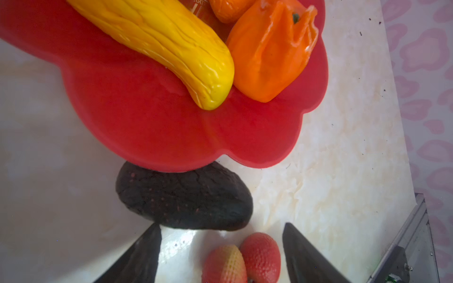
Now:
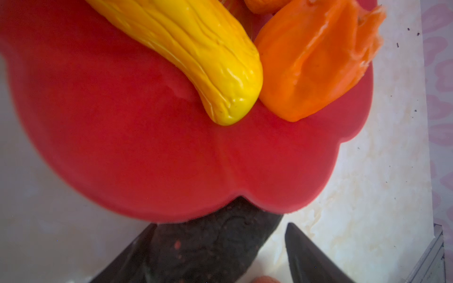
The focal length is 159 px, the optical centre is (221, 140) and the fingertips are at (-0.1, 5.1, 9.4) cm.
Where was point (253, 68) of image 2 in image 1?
[224, 61]
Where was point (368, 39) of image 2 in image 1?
[302, 31]
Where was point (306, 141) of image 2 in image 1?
[275, 113]
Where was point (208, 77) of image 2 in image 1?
[190, 71]
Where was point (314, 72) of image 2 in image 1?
[270, 60]
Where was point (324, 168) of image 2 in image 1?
[291, 133]
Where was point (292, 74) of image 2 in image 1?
[255, 63]
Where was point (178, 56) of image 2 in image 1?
[166, 58]
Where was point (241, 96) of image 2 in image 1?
[218, 83]
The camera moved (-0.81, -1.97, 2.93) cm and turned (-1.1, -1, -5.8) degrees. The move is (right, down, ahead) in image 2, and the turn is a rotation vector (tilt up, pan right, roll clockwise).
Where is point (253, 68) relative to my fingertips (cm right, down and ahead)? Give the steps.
In image 1: (224, 61)
Lens distortion: small
Without the rotation = (224, 61) rotated by (1.1, 1, 5.8) degrees = (235, 58)
Parallax in x = 235 - 253 = -18 px
Pixels from centre = 235 - 221 = 14 px
Depth = (focal length * move right - pixels from centre * move ahead) / parallax = (159 * (-0.81) - 14 * 2.93) / (-18) = (-128.79 - 41.02) / (-18) = -169.81 / (-18) = 9.4 cm
Right of the camera: about 1.9 cm
Down from the camera: about -4.0 cm
From the fingertips = (right, down, depth) - fingertips = (1.9, -4.0, 9.4) - (-0.1, 5.1, 9.4) = (2.0, -9.1, 0.0) cm
Between the fingers? no
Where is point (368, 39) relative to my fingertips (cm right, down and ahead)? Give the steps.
In image 1: (302, 31)
Lens distortion: small
Without the rotation = (302, 31) rotated by (1.1, 1, 5.8) degrees = (318, 35)
Parallax in x = 318 - 368 = -50 px
Pixels from centre = 318 - 221 = 97 px
Depth = (focal length * move right - pixels from centre * move ahead) / parallax = (159 * (-0.81) - 97 * 2.93) / (-50) = (-128.79 - 284.21) / (-50) = -413 / (-50) = 8.3 cm
Right of the camera: about 7.7 cm
Down from the camera: about -4.9 cm
From the fingertips = (right, down, depth) - fingertips = (7.7, -4.9, 8.3) - (-0.1, 5.1, 9.4) = (7.8, -10.0, -1.1) cm
Between the fingers? no
